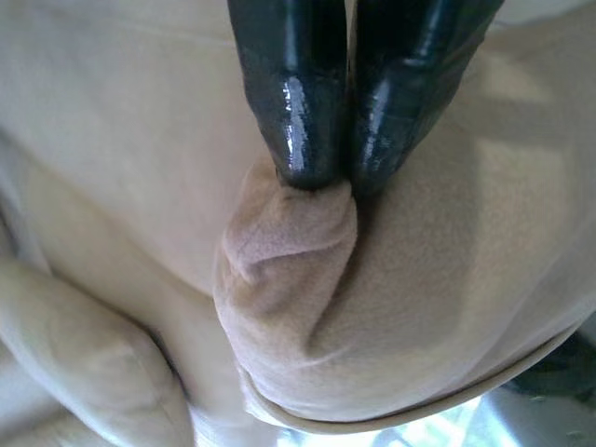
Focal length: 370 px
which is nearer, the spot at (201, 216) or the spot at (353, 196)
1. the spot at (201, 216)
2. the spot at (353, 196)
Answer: 2
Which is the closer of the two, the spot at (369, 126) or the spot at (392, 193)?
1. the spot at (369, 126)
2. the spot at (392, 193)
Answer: 1
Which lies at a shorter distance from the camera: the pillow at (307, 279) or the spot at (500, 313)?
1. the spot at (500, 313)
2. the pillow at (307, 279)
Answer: 2
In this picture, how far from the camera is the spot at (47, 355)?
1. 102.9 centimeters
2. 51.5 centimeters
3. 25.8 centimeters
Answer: 2
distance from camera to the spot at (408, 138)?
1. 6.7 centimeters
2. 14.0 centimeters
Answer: 1
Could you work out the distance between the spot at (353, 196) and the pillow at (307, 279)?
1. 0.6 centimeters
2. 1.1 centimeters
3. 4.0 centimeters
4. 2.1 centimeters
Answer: 4
